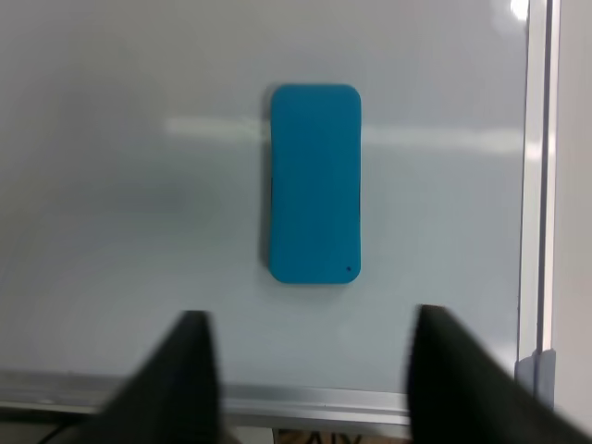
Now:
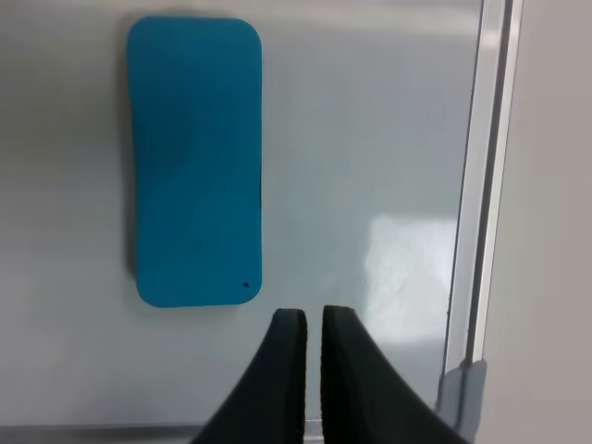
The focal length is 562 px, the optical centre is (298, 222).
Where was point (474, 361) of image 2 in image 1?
[544, 350]
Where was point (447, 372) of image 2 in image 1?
[520, 359]
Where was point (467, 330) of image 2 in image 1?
[536, 325]
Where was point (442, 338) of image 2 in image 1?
[514, 331]
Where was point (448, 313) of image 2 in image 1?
[518, 309]
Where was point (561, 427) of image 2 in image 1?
out of view
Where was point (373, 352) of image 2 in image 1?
on the gripper
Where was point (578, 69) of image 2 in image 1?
out of view
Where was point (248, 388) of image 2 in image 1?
on the gripper
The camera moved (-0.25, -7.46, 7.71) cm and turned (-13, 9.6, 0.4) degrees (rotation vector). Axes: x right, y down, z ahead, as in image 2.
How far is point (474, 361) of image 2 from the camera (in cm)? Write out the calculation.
Match in image 1: (544, 350)
Lens distortion: small
Without the rotation = (544, 350) rotated by (13, -9.6, -0.4) degrees = (434, 215)
Shift in y = 215 - 361 = -146 px
Pixels from centre = 215 - 222 = -7 px
Depth = (focal length * move down - pixels from centre * move ahead) / shift = (562 * (-7.46) - (-7) * 7.71) / (-146) = (-4192.52 - (-53.97)) / (-146) = -4138.55 / (-146) = 28.3 cm
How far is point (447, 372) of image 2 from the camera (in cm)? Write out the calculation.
Match in image 1: (520, 359)
Lens distortion: small
Without the rotation = (520, 359) rotated by (13, -9.6, -0.4) degrees = (413, 224)
Shift in y = 224 - 372 = -148 px
Pixels from centre = 224 - 222 = 2 px
Depth = (focal length * move down - pixels from centre * move ahead) / shift = (562 * (-7.46) - 2 * 7.71) / (-148) = (-4192.52 - 15.42) / (-148) = -4207.94 / (-148) = 28.4 cm
